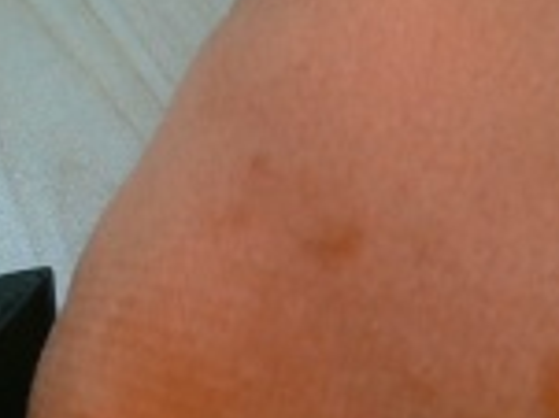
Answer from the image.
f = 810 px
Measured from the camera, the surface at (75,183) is 120 millimetres away.
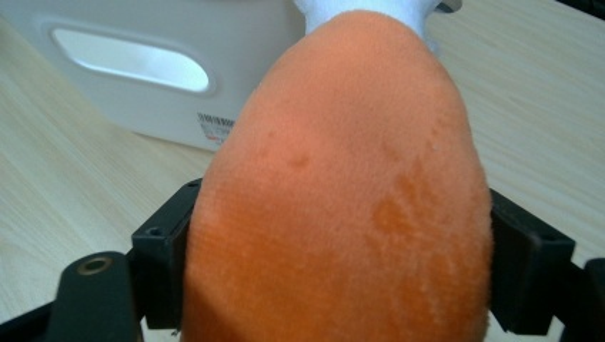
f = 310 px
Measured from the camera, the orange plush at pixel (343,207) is 59 millimetres away.
